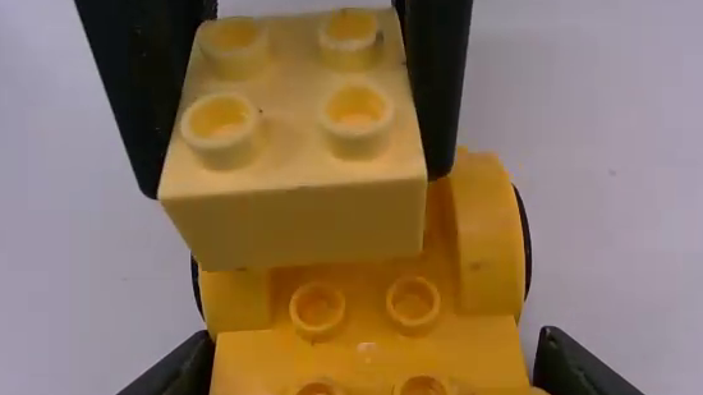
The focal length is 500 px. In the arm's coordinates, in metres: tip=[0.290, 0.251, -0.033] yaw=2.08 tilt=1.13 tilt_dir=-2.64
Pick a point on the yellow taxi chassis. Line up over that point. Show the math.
Yellow taxi chassis: at (364, 353)
Spot straight below the gripper: (381, 358)
Error right in the picture ≈ -0.003 m
Error up in the picture ≈ -0.004 m
Picture right, in the arm's axes = (cos(yaw), sin(yaw)) = (cos(2.08), sin(2.08)) = (-0.487, 0.873)
Picture up, in the arm's axes = (-sin(yaw), cos(yaw)) = (-0.873, -0.487)
Move = error right × picture right + error up × picture up = -0.003 × (-0.487, 0.873) + (-0.004) × (-0.873, -0.487) = (0.005, -0.001) m
Target = tip + move = (0.290, 0.251) + (0.005, -0.001) = (0.295, 0.250) m
Distance to move = √(0.005² + (-0.001)²) = 0.005 m
Lined up before moving (within 0.02 m)? 0.005 < 0.02, so yes
